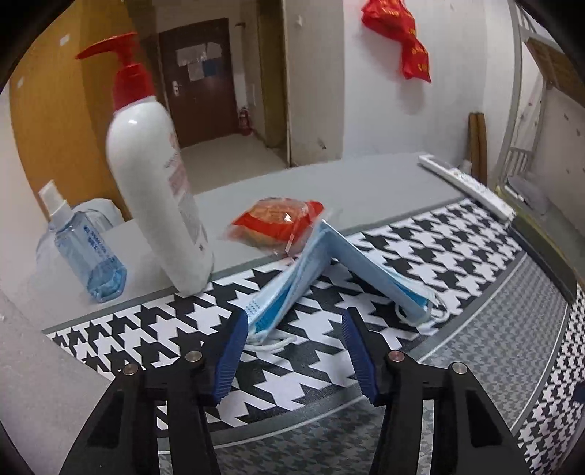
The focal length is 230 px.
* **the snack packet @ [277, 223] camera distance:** 19.5 cm.
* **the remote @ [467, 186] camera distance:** 26.0 cm.
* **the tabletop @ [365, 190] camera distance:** 27.0 cm.
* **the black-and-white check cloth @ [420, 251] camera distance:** 19.3 cm.
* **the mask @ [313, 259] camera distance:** 14.9 cm.
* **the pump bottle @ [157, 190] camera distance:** 10.8 cm.
